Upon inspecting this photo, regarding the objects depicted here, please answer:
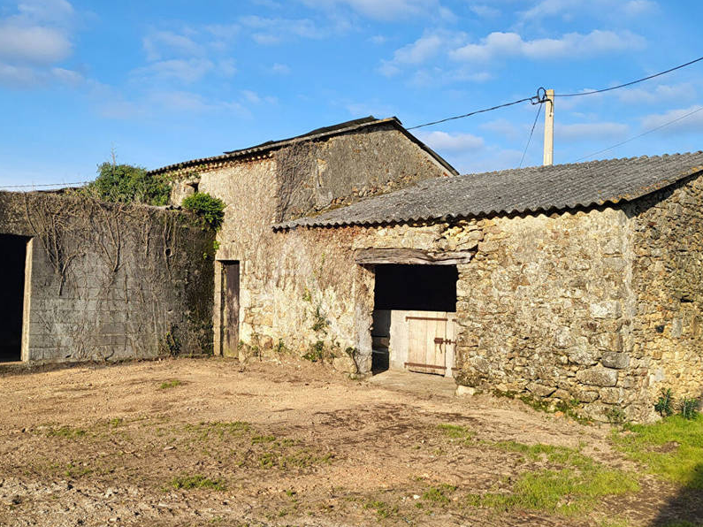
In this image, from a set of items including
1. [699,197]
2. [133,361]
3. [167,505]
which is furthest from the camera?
[133,361]

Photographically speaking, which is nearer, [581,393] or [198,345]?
[581,393]

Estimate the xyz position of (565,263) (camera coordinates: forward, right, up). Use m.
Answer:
(9.10, 3.05, 0.00)

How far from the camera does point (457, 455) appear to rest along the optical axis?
273 inches

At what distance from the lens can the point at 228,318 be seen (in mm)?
14715

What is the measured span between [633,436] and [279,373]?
6.56 metres

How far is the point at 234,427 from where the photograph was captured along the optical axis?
25.8ft

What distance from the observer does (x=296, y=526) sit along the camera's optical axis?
4705mm

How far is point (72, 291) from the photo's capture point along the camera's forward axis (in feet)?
39.9

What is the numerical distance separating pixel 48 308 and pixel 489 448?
8.86 meters

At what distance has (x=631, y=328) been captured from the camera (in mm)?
8697

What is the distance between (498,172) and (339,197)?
3.60 m

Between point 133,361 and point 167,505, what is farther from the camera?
point 133,361

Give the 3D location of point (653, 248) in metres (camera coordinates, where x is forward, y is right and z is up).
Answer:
(9.05, 4.24, 0.20)

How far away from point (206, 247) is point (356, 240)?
442 centimetres

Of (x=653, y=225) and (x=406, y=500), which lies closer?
(x=406, y=500)

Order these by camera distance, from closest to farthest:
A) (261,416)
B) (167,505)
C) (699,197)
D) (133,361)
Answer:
(167,505)
(261,416)
(699,197)
(133,361)

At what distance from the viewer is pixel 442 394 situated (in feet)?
33.8

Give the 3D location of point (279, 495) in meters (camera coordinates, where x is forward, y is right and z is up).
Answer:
(5.44, -0.64, -2.06)

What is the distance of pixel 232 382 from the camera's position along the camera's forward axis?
1125cm

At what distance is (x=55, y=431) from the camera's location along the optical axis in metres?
7.46

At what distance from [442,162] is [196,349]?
8252mm

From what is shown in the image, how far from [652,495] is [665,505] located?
10.0 inches
